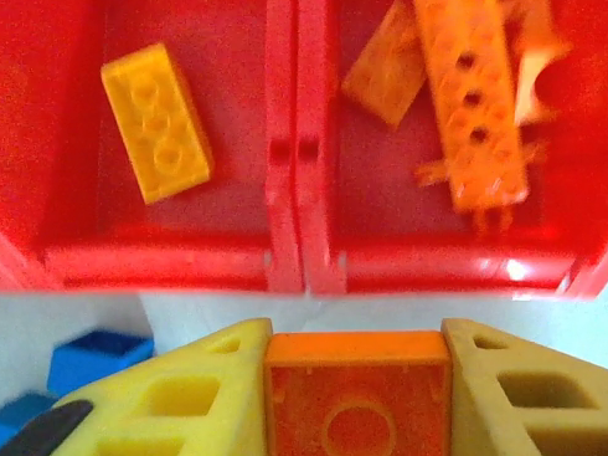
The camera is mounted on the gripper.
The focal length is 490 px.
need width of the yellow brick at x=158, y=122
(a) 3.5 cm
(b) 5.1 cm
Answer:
a
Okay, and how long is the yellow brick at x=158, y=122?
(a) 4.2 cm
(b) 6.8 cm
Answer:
b
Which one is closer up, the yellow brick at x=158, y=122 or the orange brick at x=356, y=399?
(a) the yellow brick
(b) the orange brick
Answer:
b
